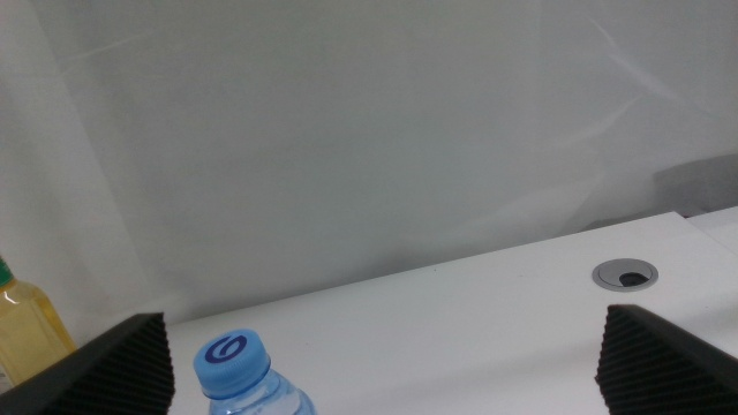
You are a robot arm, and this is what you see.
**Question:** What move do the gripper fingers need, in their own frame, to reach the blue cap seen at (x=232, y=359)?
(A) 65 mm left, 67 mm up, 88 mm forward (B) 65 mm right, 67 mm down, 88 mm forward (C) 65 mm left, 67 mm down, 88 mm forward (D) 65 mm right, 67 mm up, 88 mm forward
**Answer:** C

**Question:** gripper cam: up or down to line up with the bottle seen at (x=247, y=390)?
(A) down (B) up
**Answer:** A

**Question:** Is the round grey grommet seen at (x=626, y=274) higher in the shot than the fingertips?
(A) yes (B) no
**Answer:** A

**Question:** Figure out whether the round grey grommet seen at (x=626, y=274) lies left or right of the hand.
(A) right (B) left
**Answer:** A

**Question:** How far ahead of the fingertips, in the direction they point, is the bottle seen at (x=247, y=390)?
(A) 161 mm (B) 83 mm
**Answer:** B

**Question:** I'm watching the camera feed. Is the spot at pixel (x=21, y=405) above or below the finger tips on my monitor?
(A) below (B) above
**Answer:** A

